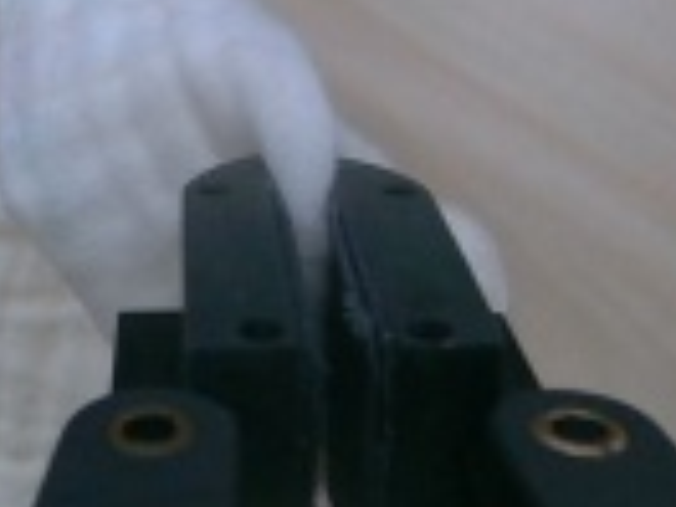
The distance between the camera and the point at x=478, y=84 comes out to 0.27 m.
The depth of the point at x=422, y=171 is 0.25 m.
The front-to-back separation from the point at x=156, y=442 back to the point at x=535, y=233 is 0.17 m.
